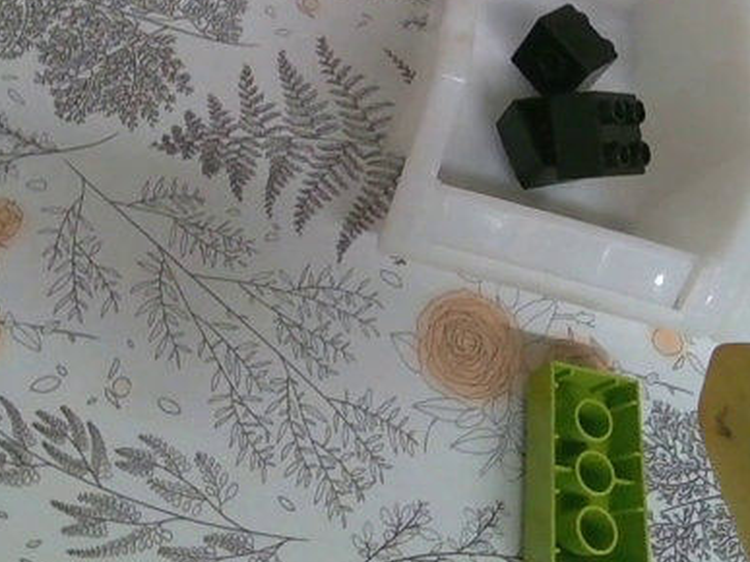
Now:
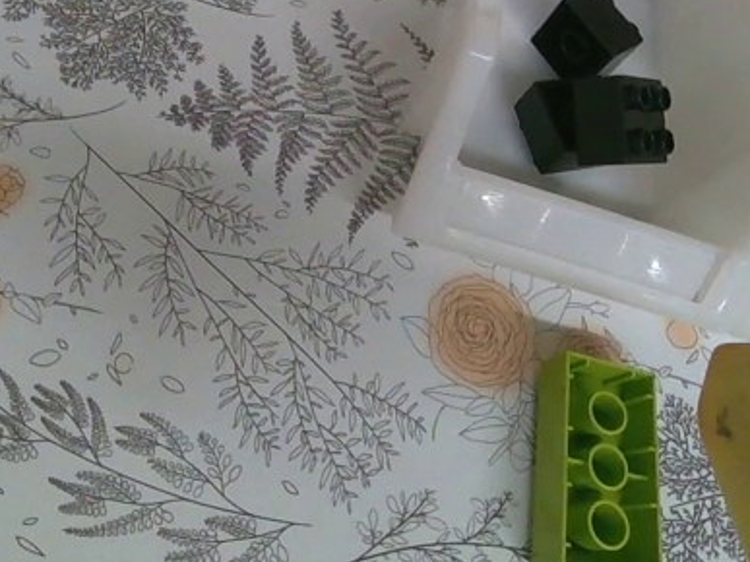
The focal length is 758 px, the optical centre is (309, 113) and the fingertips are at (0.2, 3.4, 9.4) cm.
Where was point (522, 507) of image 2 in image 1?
[515, 516]
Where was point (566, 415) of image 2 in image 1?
[553, 424]
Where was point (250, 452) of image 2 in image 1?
[246, 470]
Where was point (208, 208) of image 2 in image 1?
[200, 233]
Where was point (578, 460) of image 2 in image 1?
[565, 467]
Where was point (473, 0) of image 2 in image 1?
[446, 25]
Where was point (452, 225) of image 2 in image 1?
[437, 242]
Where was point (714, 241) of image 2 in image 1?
[691, 249]
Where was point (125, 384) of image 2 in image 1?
[123, 407]
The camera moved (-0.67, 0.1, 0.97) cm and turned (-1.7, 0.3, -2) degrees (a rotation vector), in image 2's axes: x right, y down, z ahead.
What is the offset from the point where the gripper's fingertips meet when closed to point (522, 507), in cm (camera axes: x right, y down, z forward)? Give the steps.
Same point in image 1: (515, 516)
Lens distortion: small
With the camera's turn undone = (515, 516) rotated by (1.7, -0.3, 2) degrees = (494, 494)
Parallax in x = 494 - 522 = -28 px
Pixels from centre = 494 - 309 = 185 px
Depth = (focal length · move right - pixels from centre · move ahead) / parallax = (758 · (-0.67) - 185 · 0.97) / (-28) = (-507.86 - 179.45) / (-28) = -687.31 / (-28) = 24.5 cm
Right of the camera ≈ 7.0 cm
Down from the camera ≈ 12.9 cm
Offset = (right, down, depth) - fingertips = (7.0, 12.9, 24.5) - (0.2, 3.4, 9.4) = (6.8, 9.5, 15.1) cm
Between the fingers? no
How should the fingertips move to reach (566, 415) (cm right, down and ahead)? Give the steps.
Same point in image 1: (553, 424)
Lens distortion: small
With the camera's turn undone = (553, 424) rotated by (1.7, -0.3, 2) degrees = (535, 406)
Parallax in x = 535 - 566 = -31 px
Pixels from centre = 535 - 309 = 226 px
Depth = (focal length · move right - pixels from centre · move ahead) / parallax = (758 · (-0.67) - 226 · 0.97) / (-31) = (-507.86 - 219.22) / (-31) = -727.08 / (-31) = 23.5 cm
Right of the camera ≈ 8.1 cm
Down from the camera ≈ 9.5 cm
Offset = (right, down, depth) - fingertips = (8.1, 9.5, 23.5) - (0.2, 3.4, 9.4) = (7.9, 6.1, 14.1) cm
Between the fingers? no
